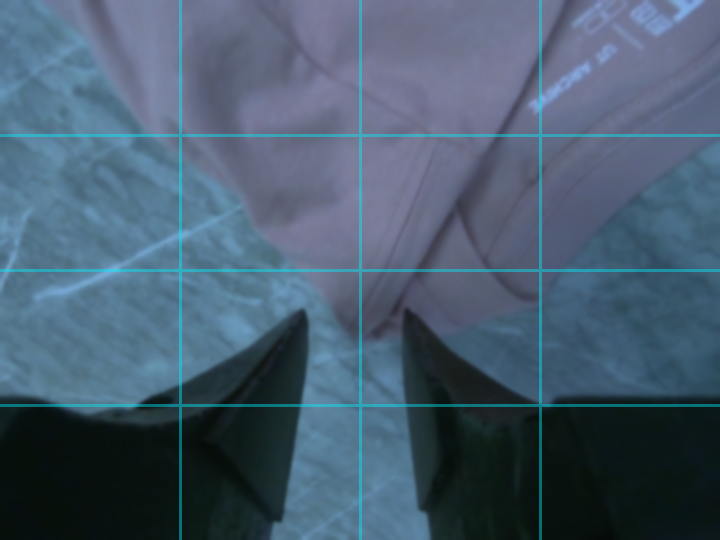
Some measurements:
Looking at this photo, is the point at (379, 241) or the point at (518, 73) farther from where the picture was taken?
The point at (379, 241)
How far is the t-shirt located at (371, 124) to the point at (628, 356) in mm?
127mm
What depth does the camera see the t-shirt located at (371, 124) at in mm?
137mm
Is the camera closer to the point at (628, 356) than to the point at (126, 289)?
Yes
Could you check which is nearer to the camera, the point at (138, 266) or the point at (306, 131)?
The point at (306, 131)
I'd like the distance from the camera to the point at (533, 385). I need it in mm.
178mm
